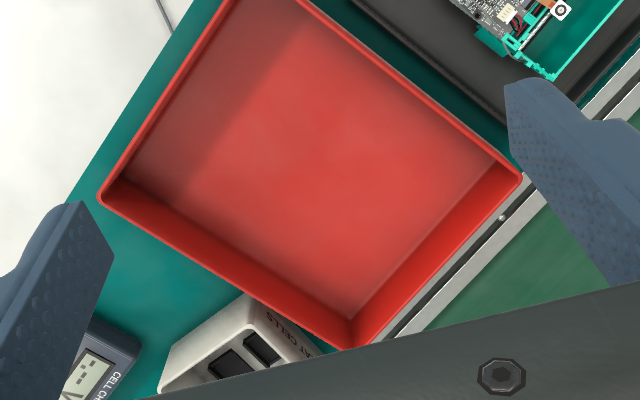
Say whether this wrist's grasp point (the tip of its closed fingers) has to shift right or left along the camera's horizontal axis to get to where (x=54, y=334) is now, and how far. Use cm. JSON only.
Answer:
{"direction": "left", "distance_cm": 5.1}

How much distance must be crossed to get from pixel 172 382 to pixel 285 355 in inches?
3.61

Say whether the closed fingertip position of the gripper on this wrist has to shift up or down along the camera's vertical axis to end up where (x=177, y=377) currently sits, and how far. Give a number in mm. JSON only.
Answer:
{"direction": "down", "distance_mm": 138}

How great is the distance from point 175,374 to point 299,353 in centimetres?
8.7

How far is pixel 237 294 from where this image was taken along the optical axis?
43.3cm

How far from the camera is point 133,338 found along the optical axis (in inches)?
17.43

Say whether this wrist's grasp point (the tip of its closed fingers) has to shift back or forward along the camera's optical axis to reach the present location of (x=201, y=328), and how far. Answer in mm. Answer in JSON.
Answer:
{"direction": "forward", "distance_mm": 280}

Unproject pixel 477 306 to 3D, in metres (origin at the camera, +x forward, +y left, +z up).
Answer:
(0.447, -0.122, -0.082)

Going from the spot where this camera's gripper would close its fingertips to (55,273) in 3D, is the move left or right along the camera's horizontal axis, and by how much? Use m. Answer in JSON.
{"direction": "left", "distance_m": 0.054}

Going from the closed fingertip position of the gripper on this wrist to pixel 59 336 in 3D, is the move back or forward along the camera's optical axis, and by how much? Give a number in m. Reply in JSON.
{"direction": "back", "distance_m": 0.028}

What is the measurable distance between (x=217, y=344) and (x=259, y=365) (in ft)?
0.248

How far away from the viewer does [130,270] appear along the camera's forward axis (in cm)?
42.3

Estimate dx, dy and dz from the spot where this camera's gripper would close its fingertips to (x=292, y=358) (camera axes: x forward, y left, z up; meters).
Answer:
(0.249, 0.013, -0.117)

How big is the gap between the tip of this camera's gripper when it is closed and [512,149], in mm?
56

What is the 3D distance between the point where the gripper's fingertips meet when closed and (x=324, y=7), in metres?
0.232

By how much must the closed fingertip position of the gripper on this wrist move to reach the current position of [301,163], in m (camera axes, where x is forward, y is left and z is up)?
(0.239, 0.006, 0.018)

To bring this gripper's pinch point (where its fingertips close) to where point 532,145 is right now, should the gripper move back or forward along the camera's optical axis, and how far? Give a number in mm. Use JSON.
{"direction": "back", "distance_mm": 21}

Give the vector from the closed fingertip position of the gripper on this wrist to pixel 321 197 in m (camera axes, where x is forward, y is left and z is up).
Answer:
(0.249, -0.007, -0.005)

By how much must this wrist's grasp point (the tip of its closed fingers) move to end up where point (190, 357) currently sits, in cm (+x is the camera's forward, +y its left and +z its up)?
(25.2, 8.5, -11.7)

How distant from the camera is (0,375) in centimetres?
10.5
